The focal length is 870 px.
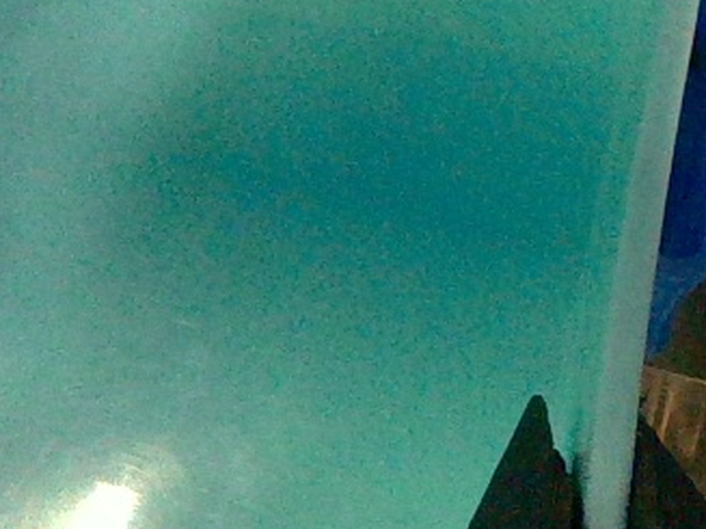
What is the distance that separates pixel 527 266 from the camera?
183 mm

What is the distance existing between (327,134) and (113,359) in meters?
0.068

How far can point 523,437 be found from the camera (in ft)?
0.288

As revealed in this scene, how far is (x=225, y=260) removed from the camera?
20.1 centimetres

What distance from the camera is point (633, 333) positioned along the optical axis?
87mm

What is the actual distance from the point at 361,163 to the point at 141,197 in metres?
0.051

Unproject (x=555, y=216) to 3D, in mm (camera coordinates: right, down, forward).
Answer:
(44, -10, 186)

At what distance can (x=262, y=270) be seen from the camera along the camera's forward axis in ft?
0.650

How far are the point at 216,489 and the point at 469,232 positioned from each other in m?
0.074

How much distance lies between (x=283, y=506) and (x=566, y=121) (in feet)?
0.336

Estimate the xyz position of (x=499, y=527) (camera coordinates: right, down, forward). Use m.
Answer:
(0.013, 0.023, 0.077)

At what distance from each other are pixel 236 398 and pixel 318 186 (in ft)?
0.165

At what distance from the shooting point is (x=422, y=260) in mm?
190

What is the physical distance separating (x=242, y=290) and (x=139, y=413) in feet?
0.108

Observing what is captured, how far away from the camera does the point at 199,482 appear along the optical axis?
0.184 metres

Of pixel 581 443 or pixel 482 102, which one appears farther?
pixel 482 102

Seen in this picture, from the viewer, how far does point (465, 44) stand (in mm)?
206

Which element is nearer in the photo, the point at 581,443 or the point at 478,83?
the point at 581,443

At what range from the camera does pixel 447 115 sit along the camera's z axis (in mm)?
201

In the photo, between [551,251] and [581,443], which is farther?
[551,251]

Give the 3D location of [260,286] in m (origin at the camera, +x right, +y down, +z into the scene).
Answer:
(-0.020, 0.005, 0.197)
